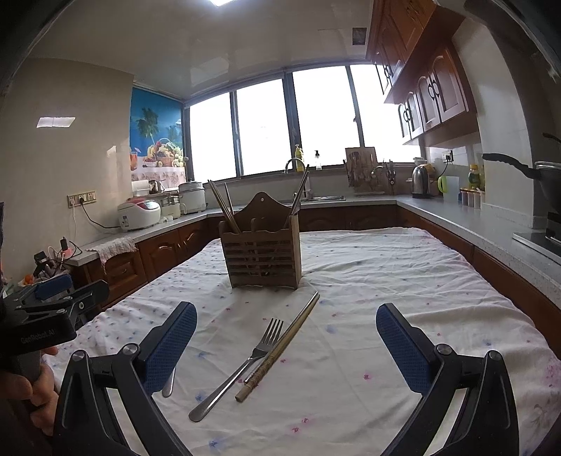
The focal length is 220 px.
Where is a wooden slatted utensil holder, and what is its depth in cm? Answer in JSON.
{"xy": [262, 255], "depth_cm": 40.8}
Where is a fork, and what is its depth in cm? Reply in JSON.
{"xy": [271, 334], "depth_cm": 27.5}
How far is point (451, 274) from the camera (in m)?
0.342
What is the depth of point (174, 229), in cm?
130.9
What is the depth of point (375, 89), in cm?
168.7
